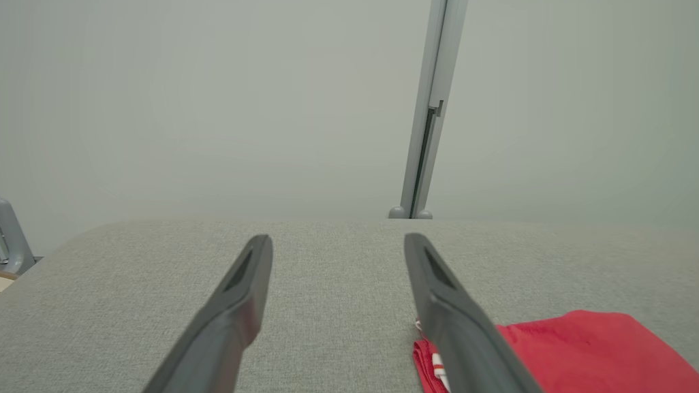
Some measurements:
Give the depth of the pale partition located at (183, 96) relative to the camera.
712 millimetres
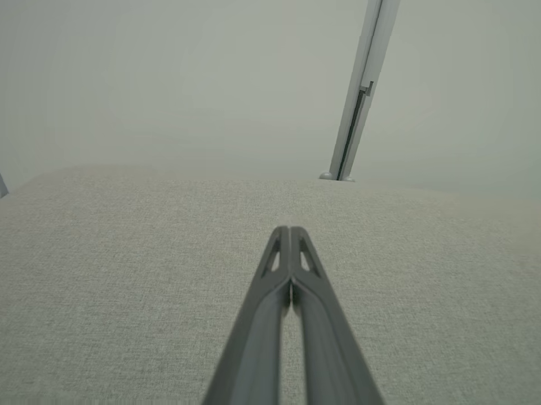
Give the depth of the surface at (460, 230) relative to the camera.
367 millimetres
